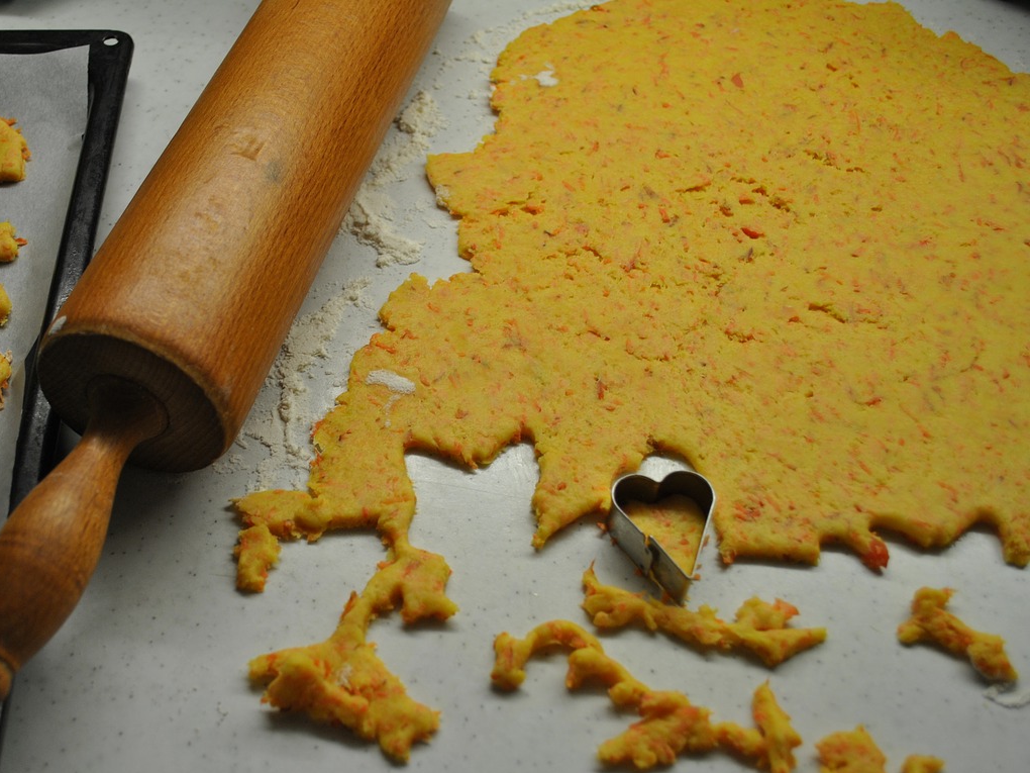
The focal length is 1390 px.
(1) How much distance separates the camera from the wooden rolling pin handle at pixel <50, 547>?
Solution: Roughly 390 mm.
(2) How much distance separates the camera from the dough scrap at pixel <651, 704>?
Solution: Roughly 411 mm.
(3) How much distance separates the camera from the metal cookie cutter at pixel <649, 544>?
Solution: Roughly 432 mm.
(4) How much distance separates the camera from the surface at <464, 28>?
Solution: Roughly 657 mm.
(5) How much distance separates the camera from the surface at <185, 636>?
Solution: Roughly 438 mm.
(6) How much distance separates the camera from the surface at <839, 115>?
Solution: Roughly 581 mm.
